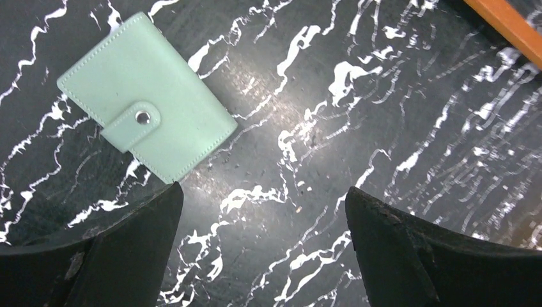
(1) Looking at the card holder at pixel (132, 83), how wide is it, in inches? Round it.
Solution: 4 in
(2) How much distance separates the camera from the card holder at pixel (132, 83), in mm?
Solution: 190 mm
